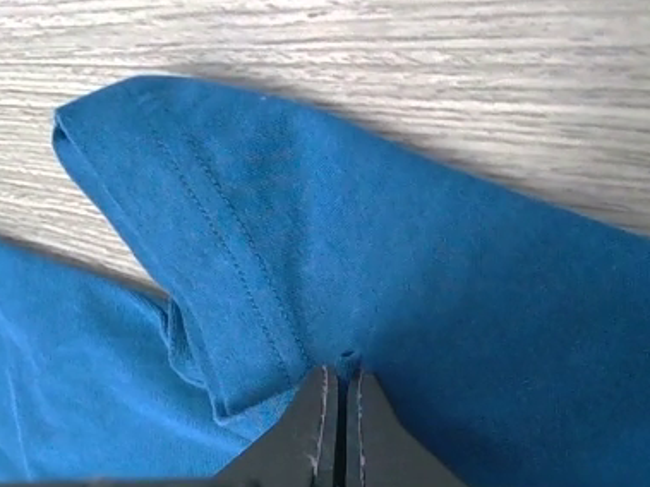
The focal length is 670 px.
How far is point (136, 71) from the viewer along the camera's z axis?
20.6 cm

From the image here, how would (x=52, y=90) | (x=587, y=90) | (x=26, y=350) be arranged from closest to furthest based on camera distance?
1. (x=587, y=90)
2. (x=52, y=90)
3. (x=26, y=350)

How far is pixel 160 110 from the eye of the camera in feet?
0.56

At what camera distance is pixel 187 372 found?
19.2 cm

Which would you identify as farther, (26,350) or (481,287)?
(26,350)

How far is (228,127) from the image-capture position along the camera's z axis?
16.7cm

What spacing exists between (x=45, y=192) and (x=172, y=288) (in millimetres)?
92

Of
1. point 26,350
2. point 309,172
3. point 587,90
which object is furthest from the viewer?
point 26,350

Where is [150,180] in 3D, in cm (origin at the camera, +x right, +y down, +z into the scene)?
(-4.3, -1.5, 16.9)

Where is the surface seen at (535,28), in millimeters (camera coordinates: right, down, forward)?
(43, -43, 138)

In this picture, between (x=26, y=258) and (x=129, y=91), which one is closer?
(x=129, y=91)

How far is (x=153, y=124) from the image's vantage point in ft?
0.56

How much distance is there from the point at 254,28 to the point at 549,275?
99mm

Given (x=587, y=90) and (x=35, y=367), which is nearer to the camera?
(x=587, y=90)

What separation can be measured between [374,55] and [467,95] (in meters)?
0.03

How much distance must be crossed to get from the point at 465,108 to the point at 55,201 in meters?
0.15

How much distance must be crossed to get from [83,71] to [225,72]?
0.197ft

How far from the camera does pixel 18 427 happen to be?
26.5cm

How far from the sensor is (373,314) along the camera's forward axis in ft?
0.51

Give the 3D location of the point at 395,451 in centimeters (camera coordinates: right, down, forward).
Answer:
(1.0, 2.9, 9.2)

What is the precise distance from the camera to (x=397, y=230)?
150 millimetres

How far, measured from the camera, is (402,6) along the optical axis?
15.4 centimetres
